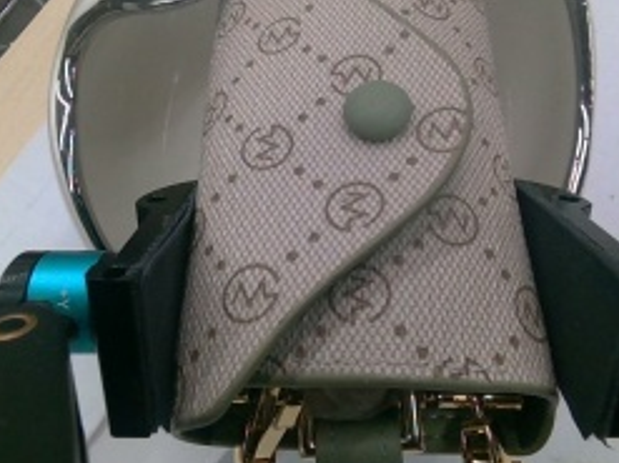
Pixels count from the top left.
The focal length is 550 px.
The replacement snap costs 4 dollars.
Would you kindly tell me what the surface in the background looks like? It looks like a pale, whitish surface, with a light tan area at the upper left.
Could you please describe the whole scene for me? A beige-grey pouch with a repeating circled-letter pattern and a round green snap sits between two black gripper jaws. Gold-coloured metal clasps show at its lower end. Behind it is a rounded, pale object with a shiny silver rim, and a bright blue part of the gripper is visible at the left.
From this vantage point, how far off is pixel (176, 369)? Around 0.074 m
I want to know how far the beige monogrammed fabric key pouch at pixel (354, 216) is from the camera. Around 0.071 m
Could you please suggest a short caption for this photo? Patterned key pouch between gripper jaws
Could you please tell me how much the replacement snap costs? The replacement snap costs 4 dollars.
